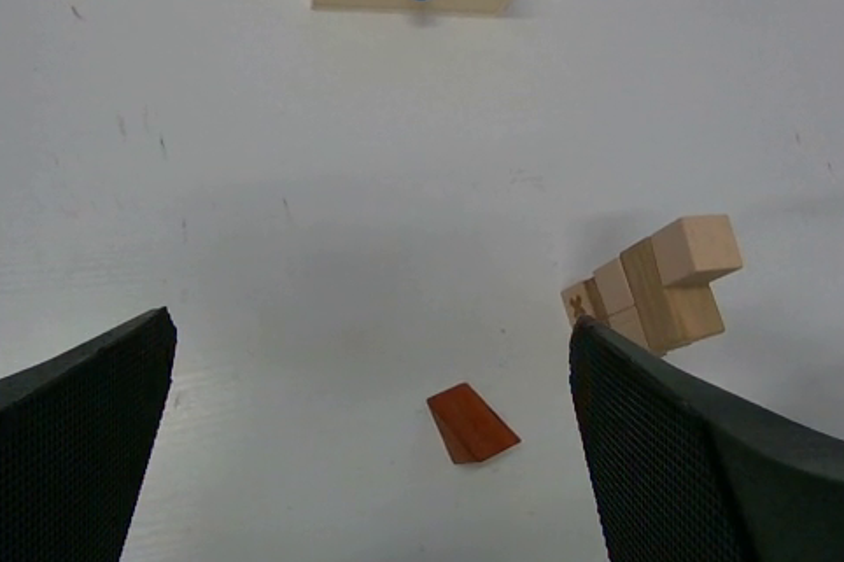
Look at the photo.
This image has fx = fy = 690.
### In the camera's image, would moving the tower straight to the right head it toward the reddish-brown block at column 471, row 424?
no

### To set a sponge in the same half of the image as the tower, should the robot put it in the right or left half?
right

### If y increases upward from the bottom of the image, is the y of the reddish-brown block at column 471, row 424 minus the y of the tower negative or positive?
negative

### In a NumPy image array indexed as img[row, col] with row 0 at the top, is the row index of the tower smaller than that of the reddish-brown block at column 471, row 424?
yes

